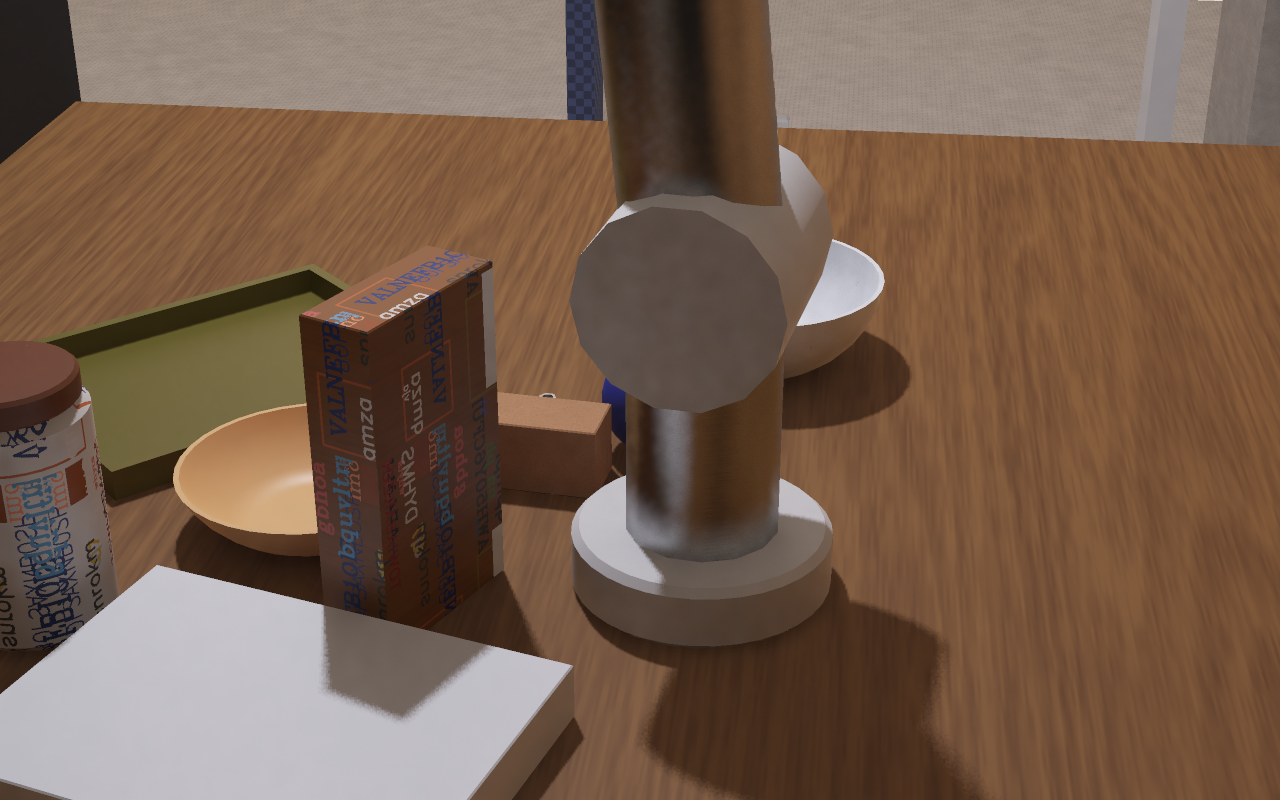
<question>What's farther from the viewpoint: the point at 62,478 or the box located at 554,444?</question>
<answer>box located at 554,444</answer>
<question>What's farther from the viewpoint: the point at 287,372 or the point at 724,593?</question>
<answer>point at 287,372</answer>
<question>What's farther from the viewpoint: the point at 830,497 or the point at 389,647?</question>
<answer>point at 830,497</answer>
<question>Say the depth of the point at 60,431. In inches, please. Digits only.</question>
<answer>35.5</answer>
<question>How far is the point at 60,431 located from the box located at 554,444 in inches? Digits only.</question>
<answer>11.0</answer>
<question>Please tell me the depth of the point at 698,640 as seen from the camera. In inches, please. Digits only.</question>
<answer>37.0</answer>
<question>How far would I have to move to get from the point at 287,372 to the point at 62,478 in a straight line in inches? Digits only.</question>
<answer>12.4</answer>
